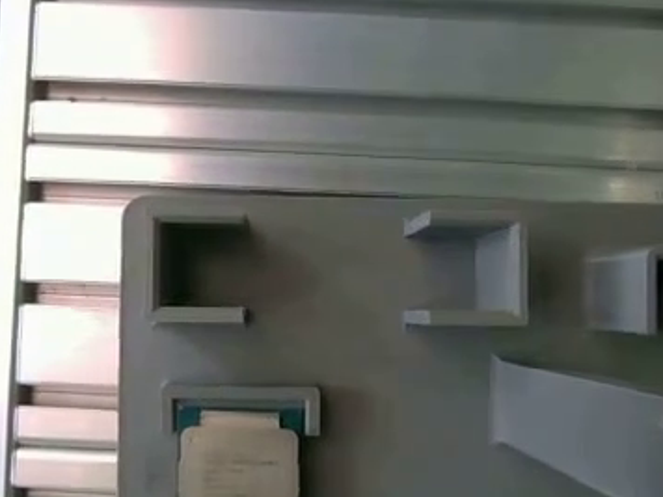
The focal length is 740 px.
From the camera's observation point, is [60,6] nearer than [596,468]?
No

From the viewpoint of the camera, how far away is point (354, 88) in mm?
297

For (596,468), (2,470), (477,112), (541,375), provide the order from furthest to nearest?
1. (477,112)
2. (2,470)
3. (541,375)
4. (596,468)

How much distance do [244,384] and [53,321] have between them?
0.08 metres

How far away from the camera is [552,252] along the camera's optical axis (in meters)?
0.29

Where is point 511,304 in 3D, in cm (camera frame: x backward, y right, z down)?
(-25.5, 5.9, 1.9)

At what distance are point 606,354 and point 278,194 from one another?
0.14 metres

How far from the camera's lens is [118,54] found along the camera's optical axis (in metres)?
0.29

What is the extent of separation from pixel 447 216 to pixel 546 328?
0.07 m

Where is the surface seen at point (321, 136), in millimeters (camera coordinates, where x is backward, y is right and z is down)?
(-295, -5, -44)

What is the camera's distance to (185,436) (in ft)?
0.85

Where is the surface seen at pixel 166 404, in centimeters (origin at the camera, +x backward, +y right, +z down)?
(-26.0, -6.0, 5.7)

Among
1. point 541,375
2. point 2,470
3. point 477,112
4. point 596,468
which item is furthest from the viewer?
point 477,112

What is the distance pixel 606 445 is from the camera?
0.661ft

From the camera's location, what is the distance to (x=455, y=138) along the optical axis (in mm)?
300

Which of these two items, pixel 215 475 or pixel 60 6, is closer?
pixel 215 475

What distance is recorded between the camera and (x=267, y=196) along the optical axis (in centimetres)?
28.4

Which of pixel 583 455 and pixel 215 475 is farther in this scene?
pixel 215 475

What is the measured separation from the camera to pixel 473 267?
0.950 feet

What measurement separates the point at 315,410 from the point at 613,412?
4.16 inches

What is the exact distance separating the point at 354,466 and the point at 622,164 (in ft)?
0.52

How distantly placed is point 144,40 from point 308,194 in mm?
89

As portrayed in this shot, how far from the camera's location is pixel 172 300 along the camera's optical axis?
0.885ft
